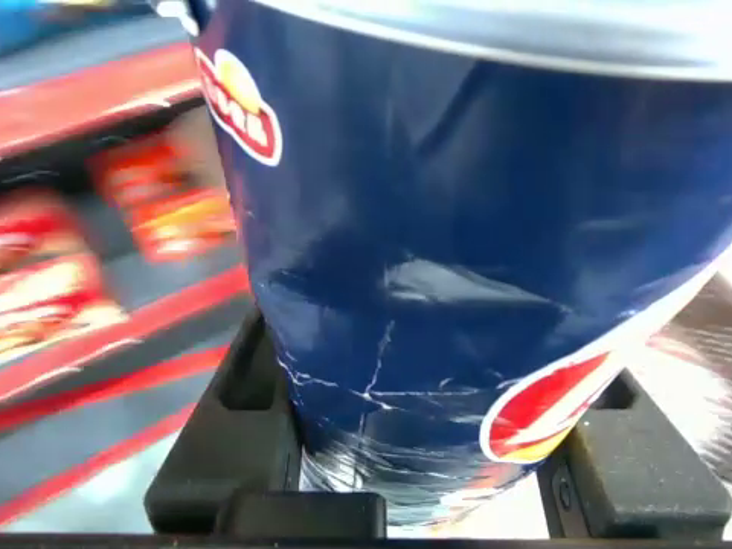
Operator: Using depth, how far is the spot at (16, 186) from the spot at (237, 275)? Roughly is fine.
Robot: 328mm
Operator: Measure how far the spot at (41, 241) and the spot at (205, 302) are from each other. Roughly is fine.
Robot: 233mm
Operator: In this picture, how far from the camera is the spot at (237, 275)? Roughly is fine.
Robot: 790mm
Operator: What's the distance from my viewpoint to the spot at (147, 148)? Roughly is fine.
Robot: 764mm
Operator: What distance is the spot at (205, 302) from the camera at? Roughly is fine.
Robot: 779mm
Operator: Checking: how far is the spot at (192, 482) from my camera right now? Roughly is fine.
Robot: 68mm
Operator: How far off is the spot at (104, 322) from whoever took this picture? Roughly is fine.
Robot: 707mm
